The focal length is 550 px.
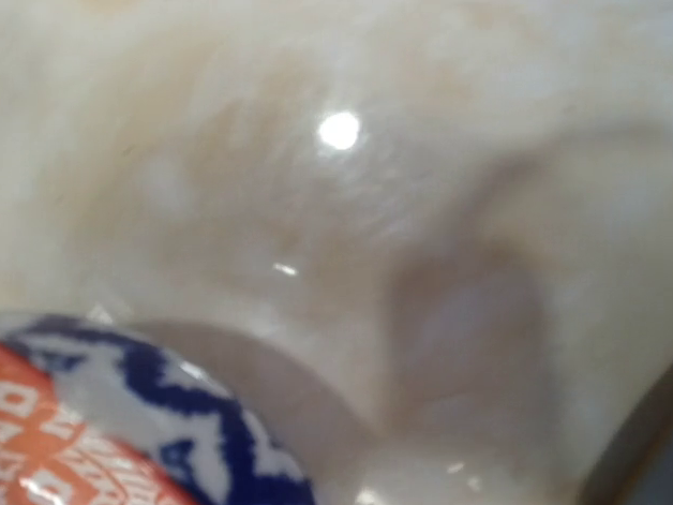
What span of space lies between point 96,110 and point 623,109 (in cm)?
13.1

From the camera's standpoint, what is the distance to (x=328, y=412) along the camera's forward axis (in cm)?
12.9

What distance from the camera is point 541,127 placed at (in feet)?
0.397

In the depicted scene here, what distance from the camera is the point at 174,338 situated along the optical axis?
0.436 ft

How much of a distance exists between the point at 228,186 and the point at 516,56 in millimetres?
75

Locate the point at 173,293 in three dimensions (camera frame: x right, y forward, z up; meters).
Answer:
(-0.041, 0.132, -0.010)

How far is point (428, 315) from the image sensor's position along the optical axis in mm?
126

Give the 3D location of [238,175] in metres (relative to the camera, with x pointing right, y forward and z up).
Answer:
(-0.023, 0.129, 0.018)

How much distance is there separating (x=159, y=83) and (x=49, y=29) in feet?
0.128

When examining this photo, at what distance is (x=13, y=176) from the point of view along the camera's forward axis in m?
0.136

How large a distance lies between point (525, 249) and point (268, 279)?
0.199 feet

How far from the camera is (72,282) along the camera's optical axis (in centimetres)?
13.6

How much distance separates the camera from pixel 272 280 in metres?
0.130

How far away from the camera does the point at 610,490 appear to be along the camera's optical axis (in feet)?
0.401

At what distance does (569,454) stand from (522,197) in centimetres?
6.4

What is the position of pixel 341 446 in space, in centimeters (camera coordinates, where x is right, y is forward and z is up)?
(0.1, 13.0, -4.7)

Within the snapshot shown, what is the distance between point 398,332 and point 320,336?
1.8 centimetres

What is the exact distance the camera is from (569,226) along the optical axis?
0.398 feet
